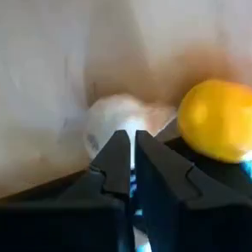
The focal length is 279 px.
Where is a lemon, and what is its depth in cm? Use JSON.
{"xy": [228, 119], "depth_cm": 15.6}
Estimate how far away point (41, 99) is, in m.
0.17
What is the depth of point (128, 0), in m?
0.14
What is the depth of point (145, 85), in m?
0.18
